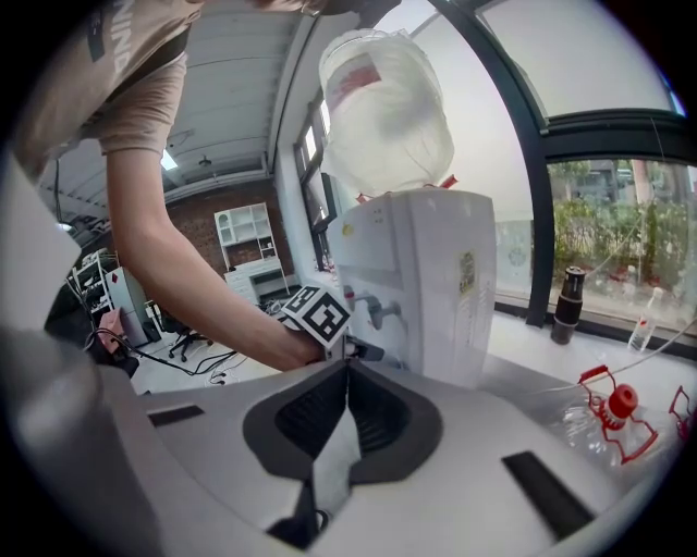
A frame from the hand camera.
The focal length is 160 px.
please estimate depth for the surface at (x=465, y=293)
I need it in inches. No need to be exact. 9in
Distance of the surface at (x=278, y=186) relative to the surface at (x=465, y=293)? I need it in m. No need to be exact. 3.47m
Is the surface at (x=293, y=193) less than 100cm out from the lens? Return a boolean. False
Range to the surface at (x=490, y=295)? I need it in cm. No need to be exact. 30cm
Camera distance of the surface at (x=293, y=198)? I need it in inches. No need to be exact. 93in
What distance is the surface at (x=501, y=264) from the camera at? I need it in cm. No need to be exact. 61cm
